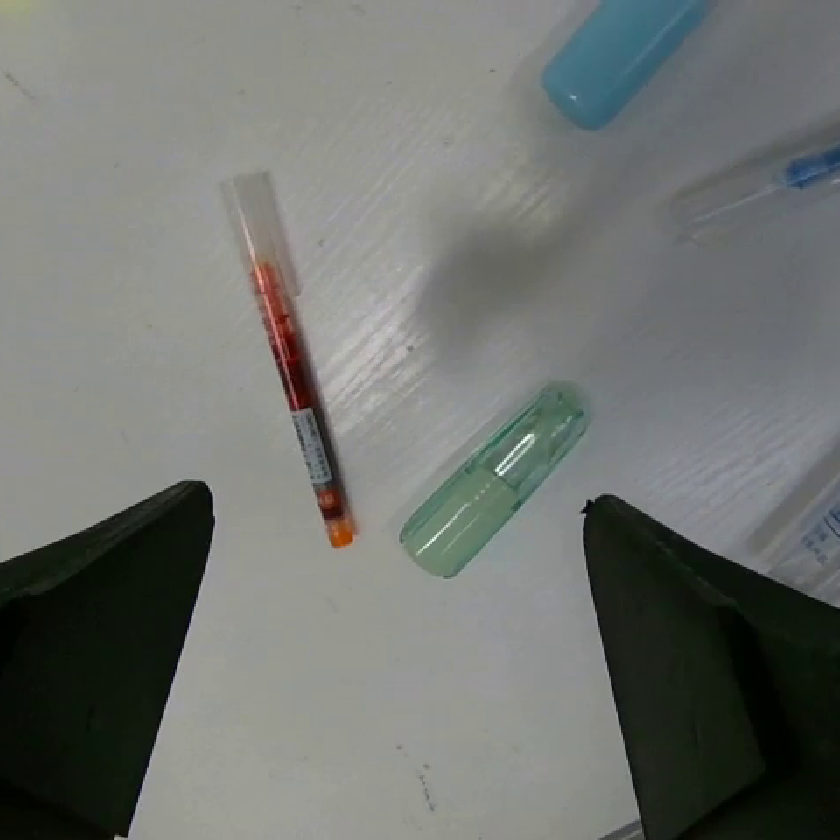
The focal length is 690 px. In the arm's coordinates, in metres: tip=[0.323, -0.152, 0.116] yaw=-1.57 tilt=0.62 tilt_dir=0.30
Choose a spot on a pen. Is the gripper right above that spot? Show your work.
Pen: pixel (249, 193)
Where the gripper would land: (466, 390)
Offset right in the image ~ -0.077 m
Offset up in the image ~ 0.068 m
Image right, in the arm's axes = (cos(yaw), sin(yaw)) = (cos(-1.57), sin(-1.57)) = (0.001, -1.000)
Image up, in the arm's axes = (-sin(yaw), cos(yaw)) = (1.000, 0.001)
Move = offset right * image right + offset up * image up = -0.077 * (0.001, -1.000) + 0.068 * (1.000, 0.001) = (0.068, 0.077) m
New position = tip + move = (0.323, -0.152) + (0.068, 0.077) = (0.391, -0.075) m
Length of the move = sqrt(0.068**2 + 0.077**2) = 0.103 m
Lined up (within 0.02 m)? 0.103 >= 0.02, so no
